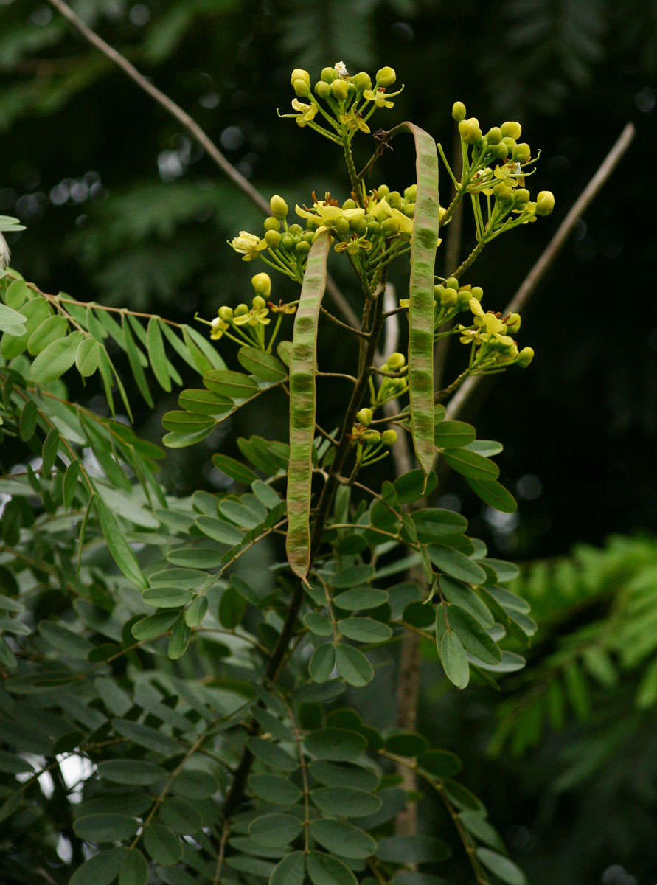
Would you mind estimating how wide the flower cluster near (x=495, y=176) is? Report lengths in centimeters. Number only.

5.2

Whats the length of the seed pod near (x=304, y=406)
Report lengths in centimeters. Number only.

14.8

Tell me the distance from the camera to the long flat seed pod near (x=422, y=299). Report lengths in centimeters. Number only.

56.4

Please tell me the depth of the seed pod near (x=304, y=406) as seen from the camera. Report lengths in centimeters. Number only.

56.9

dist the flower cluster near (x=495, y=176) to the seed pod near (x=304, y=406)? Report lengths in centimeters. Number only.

14.3

